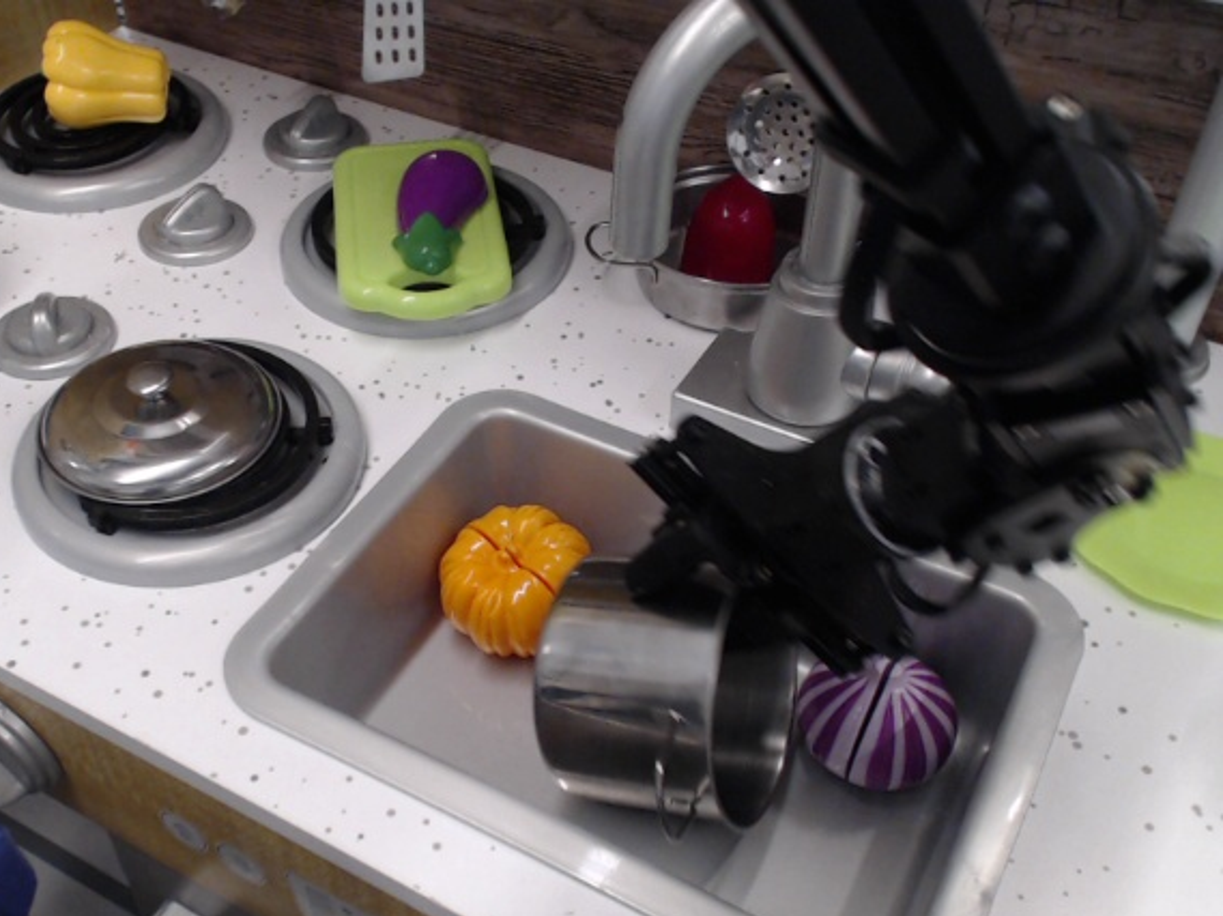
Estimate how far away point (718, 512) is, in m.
0.40
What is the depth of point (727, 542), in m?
0.41
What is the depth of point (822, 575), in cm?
38.3
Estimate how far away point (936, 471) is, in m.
0.33
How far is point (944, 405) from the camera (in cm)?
33.3
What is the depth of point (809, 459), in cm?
39.6
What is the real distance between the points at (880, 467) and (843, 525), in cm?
2.1
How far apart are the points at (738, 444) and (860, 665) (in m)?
0.08
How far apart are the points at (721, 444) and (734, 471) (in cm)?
0.9
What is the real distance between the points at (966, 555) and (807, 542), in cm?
4.8
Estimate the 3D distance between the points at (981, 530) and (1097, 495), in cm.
3.0
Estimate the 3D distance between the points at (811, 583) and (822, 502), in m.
0.04
